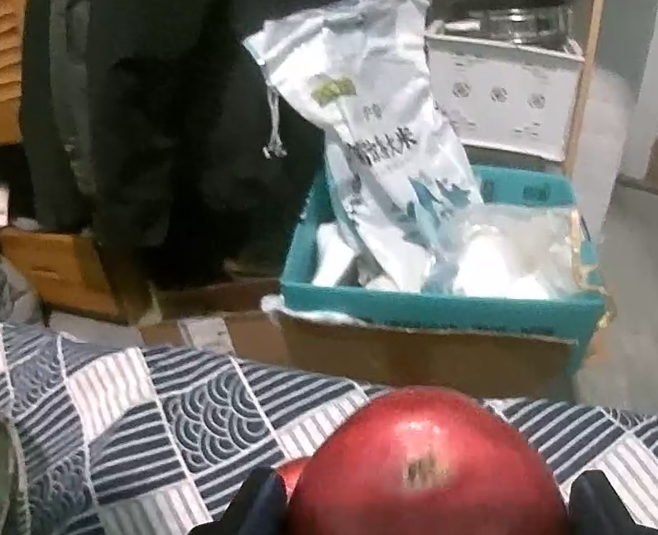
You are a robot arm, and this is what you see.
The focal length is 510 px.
Q: Of pixel [430, 464] and pixel [97, 339], which sits deeper in the scene?
A: pixel [97, 339]
Q: Need the farther of pixel [233, 171] and pixel [392, 459] from the camera.
A: pixel [233, 171]
Q: 50 cm — is pixel [485, 101] closer than that to the camera?
A: no
Q: depth of pixel [417, 148]
A: around 62.4 cm
Q: distance camera pixel [540, 80]
A: around 63.4 cm
